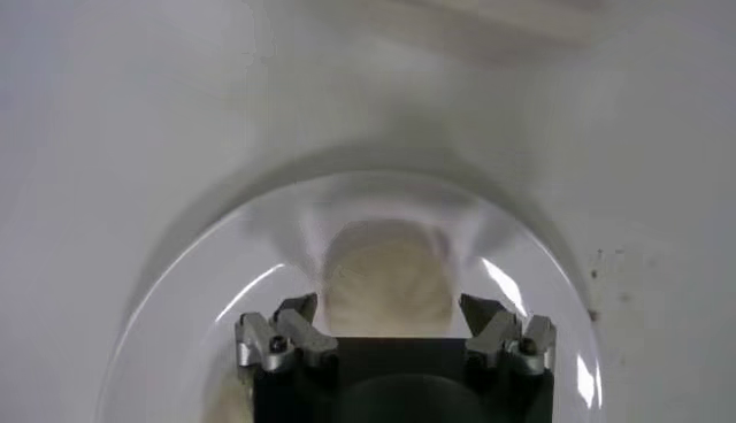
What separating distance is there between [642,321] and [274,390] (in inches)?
11.10

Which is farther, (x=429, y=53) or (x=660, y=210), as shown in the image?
(x=660, y=210)

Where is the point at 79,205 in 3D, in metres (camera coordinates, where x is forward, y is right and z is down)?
(0.226, -0.177, -0.005)

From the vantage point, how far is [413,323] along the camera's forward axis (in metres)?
0.248

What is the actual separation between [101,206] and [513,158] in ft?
0.874

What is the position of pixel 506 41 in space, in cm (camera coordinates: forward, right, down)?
(25.4, 9.1, -11.6)

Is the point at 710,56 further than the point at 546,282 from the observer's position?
Yes

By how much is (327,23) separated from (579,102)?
181 mm

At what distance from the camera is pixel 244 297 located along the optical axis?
9.04 inches

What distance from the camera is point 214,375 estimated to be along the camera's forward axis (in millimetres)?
234

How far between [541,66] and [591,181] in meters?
0.089

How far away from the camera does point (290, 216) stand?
0.727ft

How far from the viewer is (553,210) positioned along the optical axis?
0.872ft

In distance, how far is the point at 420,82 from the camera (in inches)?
9.74

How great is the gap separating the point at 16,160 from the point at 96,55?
0.077m

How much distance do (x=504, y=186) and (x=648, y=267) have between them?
0.429 feet

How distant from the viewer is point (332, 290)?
0.785ft

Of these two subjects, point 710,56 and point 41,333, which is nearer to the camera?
point 41,333

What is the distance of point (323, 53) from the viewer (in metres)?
0.239

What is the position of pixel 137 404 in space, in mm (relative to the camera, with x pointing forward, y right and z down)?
(221, -139, 113)

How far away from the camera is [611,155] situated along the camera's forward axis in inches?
10.61
